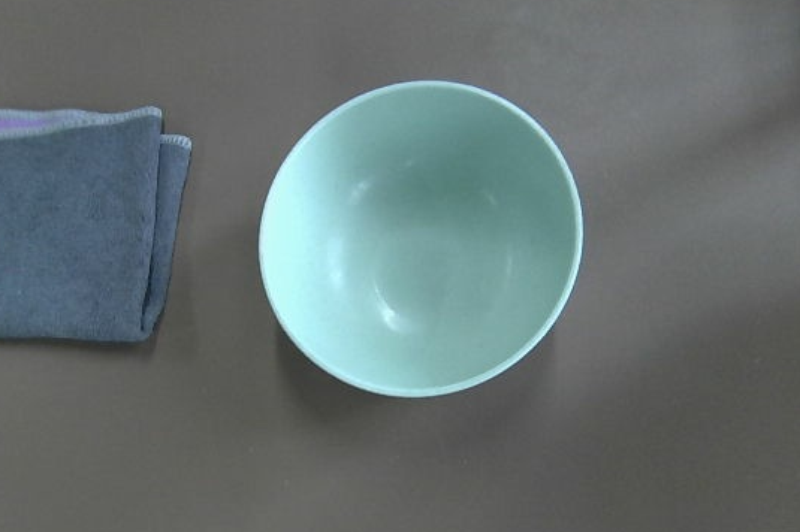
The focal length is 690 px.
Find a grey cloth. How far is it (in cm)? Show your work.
Position in the image: (72, 190)
Edge pixels: (64, 111), (68, 338)
Size in pixels = sqrt((68 - 64)^2 + (338 - 111)^2) = 227 px
True size: about 12.9 cm
Depth = focal length * true size / size in pixels = 690 * 12.9 / 227 = 39.2 cm
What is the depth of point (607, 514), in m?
0.309
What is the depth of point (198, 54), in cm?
38.6
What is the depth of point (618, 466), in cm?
31.1
